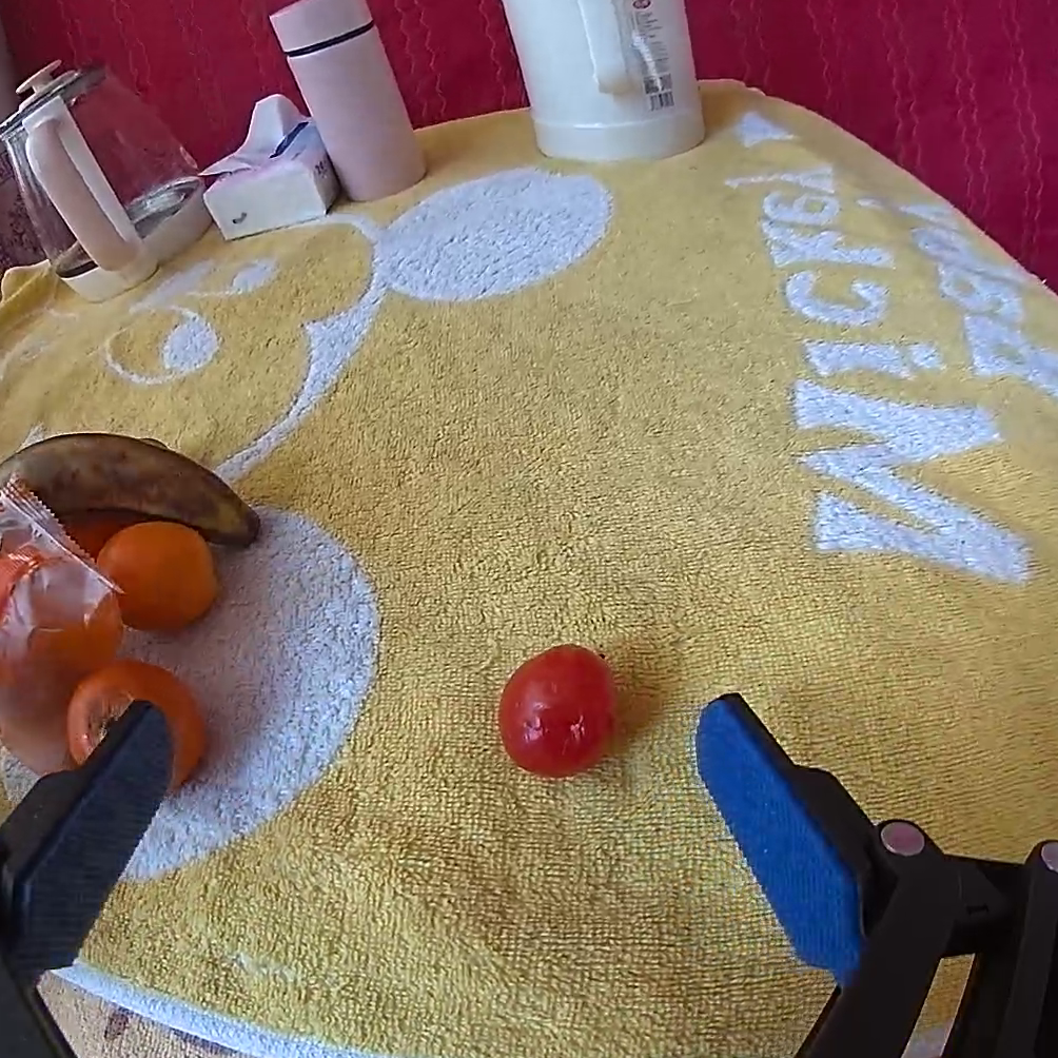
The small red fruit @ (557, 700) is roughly 1.0 in across.
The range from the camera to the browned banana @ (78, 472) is 7.6 in.
